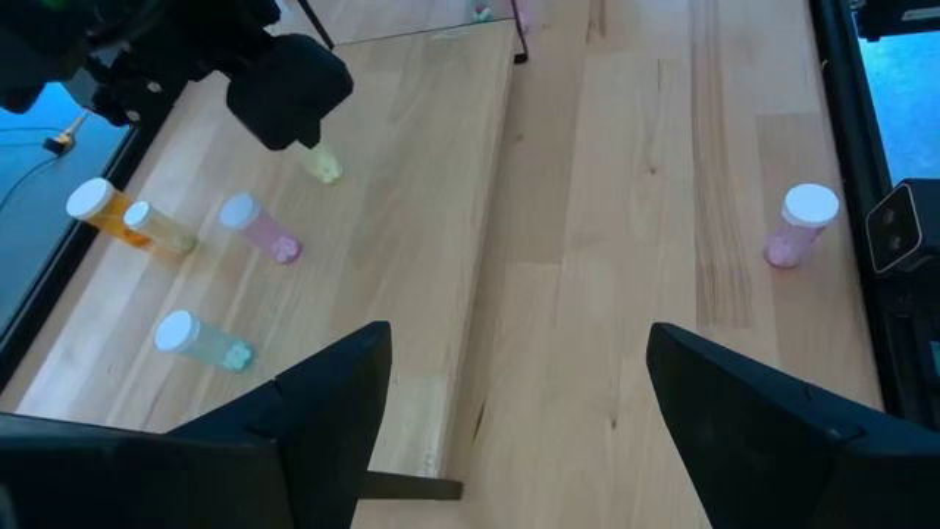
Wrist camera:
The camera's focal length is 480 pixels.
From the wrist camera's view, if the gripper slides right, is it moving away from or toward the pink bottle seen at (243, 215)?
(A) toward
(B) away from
(B) away from

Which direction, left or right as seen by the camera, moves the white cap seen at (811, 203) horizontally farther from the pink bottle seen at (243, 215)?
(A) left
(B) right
(B) right

